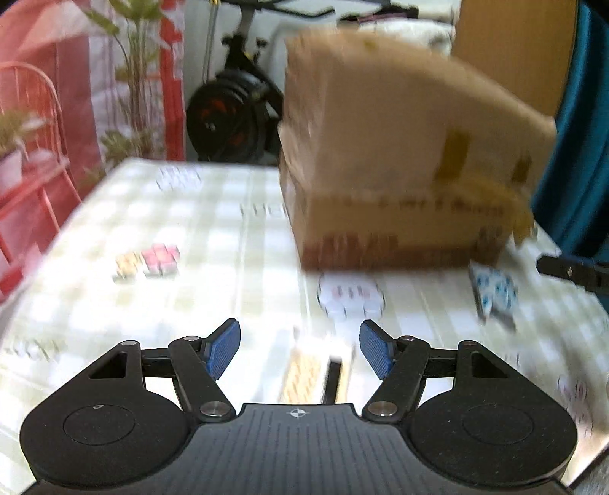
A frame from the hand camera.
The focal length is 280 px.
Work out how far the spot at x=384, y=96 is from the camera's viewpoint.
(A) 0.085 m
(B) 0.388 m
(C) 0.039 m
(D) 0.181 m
D
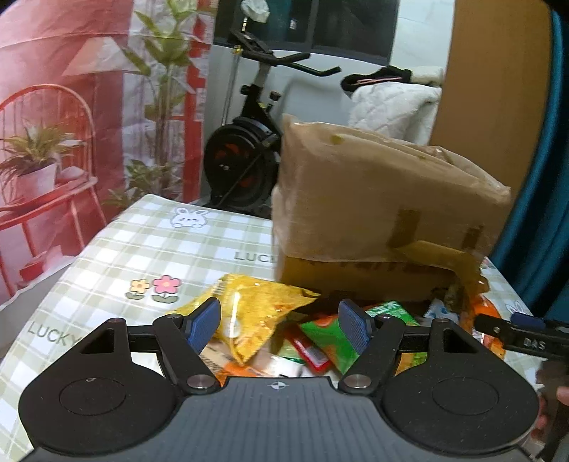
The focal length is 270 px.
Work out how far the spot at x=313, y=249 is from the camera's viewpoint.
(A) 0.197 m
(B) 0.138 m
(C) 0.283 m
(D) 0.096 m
C
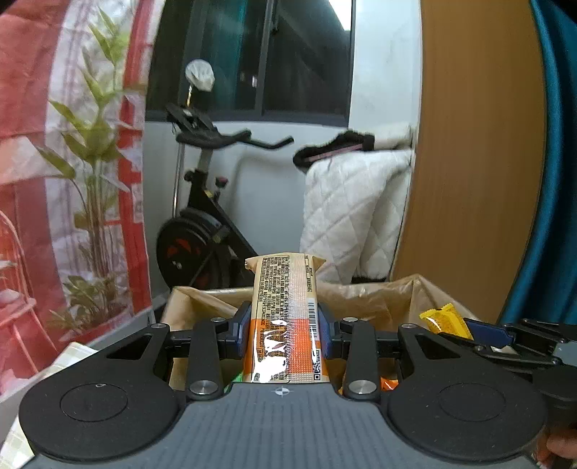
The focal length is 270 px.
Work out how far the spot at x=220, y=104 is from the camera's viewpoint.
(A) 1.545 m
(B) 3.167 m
A
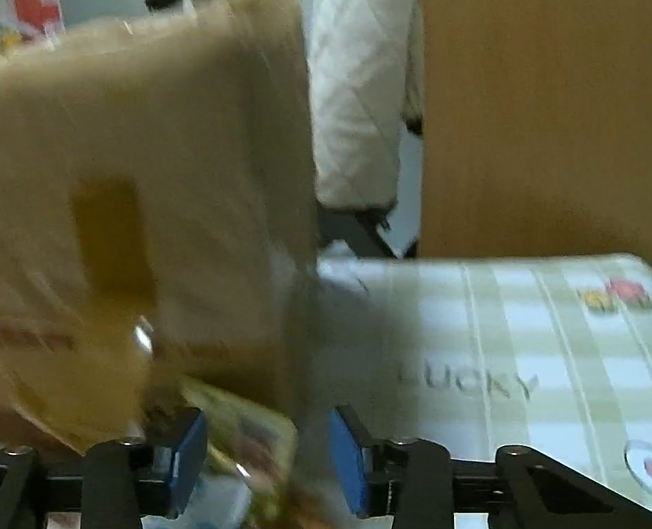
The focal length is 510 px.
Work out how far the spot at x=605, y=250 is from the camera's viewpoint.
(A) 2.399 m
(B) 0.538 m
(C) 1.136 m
B
